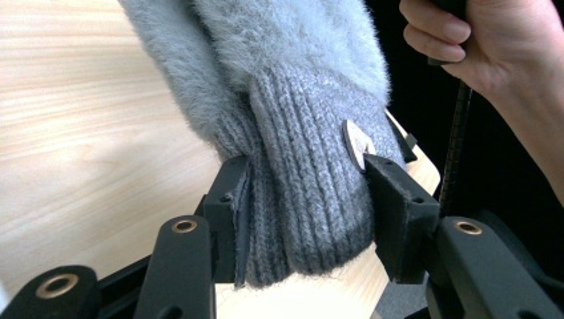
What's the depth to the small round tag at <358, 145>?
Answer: 9.3 centimetres
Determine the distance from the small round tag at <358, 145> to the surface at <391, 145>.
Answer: 2.9 centimetres
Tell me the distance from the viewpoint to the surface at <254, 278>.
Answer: 9.3 centimetres
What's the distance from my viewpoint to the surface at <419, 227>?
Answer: 7.2 centimetres
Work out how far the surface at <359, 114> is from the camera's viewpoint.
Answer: 10.4 centimetres
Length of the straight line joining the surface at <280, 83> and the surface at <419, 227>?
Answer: 5.8 centimetres
